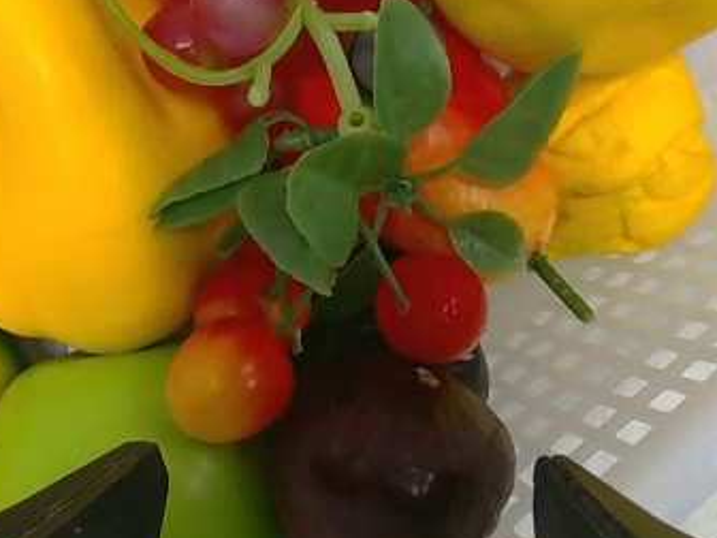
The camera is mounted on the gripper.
From the camera's view, which way would the green apple have to be slid to move it toward the gripper, left or right?
Options: left | right
right
Which image half, left or right, should the arm drop a lid in so it is on the other side from the green apple?
Options: left | right
right
